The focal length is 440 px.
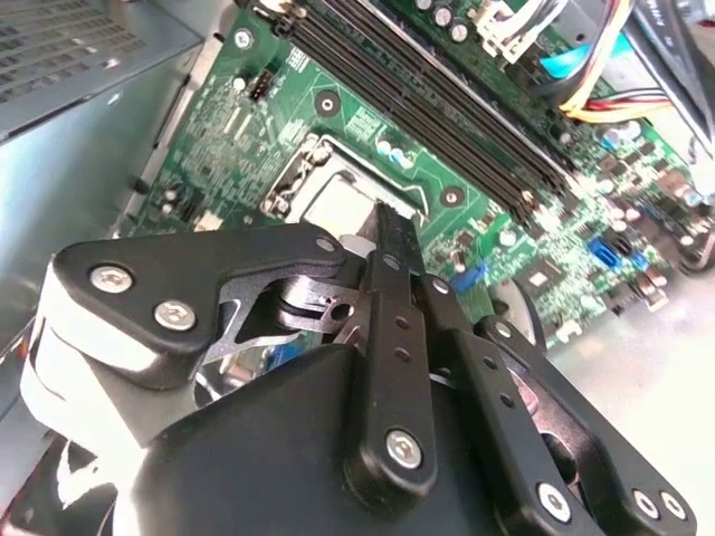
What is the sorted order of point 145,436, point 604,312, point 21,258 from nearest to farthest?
point 145,436 < point 21,258 < point 604,312

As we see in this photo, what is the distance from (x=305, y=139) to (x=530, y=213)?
11.1 centimetres

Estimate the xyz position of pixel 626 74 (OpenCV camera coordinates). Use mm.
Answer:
(119, -84, 193)

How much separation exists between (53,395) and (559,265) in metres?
0.234

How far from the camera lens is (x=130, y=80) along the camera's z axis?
138 mm

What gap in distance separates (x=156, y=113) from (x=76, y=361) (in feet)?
0.526

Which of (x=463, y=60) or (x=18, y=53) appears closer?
(x=18, y=53)

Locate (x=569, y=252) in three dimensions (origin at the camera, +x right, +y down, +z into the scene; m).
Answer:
(0.115, -0.006, 0.237)

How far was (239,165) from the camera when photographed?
0.716 ft

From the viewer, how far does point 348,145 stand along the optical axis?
0.687 ft

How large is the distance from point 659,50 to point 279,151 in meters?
0.152

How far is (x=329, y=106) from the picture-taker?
199 mm

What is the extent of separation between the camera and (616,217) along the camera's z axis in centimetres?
21.1

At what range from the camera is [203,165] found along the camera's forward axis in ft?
0.720

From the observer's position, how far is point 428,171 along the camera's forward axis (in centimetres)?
21.5

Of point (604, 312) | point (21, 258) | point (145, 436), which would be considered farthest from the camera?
point (604, 312)

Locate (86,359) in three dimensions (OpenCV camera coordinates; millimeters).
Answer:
(-43, 15, 70)

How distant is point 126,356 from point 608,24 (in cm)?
15.6

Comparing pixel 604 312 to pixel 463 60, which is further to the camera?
pixel 604 312

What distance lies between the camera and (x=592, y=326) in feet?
0.858

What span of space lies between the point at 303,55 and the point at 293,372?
0.153 metres

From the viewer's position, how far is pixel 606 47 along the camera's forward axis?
13.7cm

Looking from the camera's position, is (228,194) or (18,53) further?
(228,194)
